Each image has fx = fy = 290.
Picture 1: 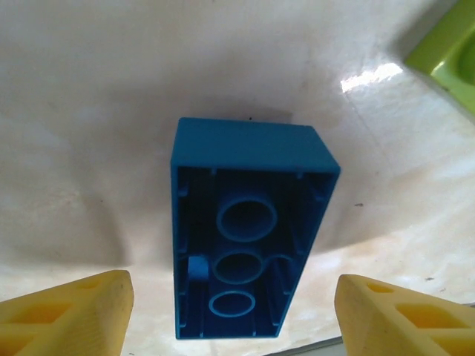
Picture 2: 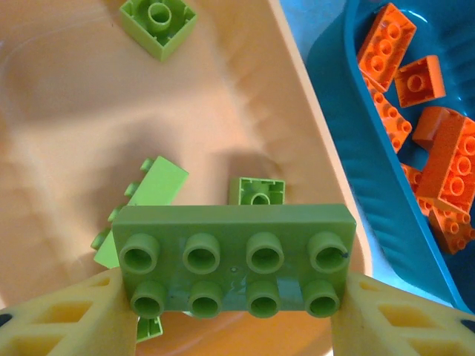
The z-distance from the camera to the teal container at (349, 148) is 20 cm.
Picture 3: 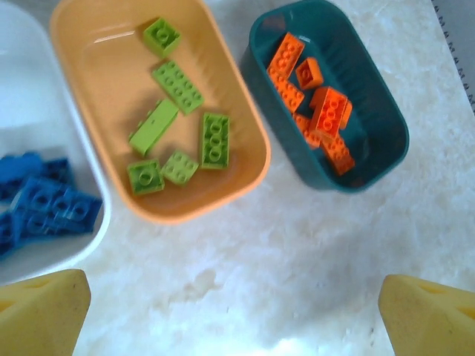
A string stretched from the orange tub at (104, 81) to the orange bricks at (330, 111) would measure 28 cm.
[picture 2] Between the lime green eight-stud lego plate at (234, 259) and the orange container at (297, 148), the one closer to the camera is the lime green eight-stud lego plate.
